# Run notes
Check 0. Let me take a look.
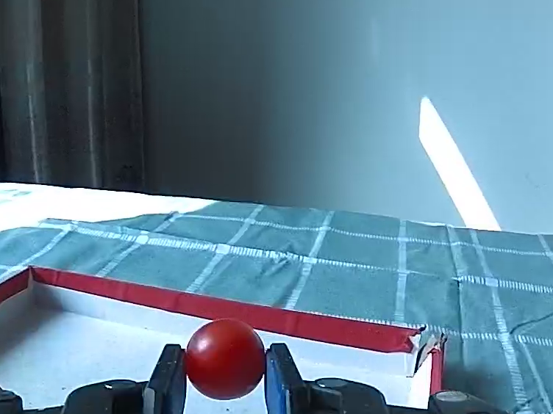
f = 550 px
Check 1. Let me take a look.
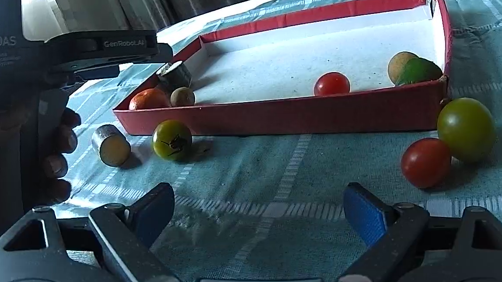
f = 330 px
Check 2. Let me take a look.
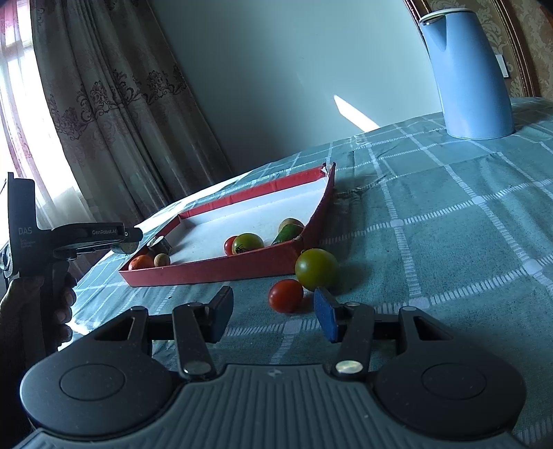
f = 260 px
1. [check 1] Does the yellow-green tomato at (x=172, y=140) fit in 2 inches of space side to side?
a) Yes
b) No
a) Yes
